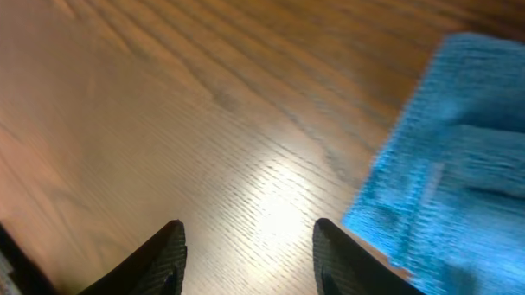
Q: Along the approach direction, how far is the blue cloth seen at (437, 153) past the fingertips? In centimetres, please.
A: 3.0 cm.
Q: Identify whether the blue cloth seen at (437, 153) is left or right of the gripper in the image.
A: Right.
